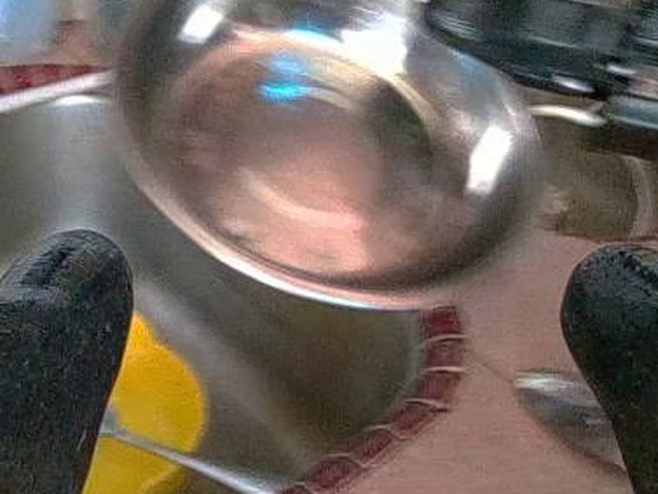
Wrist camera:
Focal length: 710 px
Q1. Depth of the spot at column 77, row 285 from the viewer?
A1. 8.4 cm

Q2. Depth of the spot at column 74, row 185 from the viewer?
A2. 45.8 cm

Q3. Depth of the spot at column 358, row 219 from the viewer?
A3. 24.1 cm

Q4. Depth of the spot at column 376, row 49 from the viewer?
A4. 26.8 cm

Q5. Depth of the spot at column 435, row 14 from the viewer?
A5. 25.3 cm

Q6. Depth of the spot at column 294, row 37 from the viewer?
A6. 26.4 cm

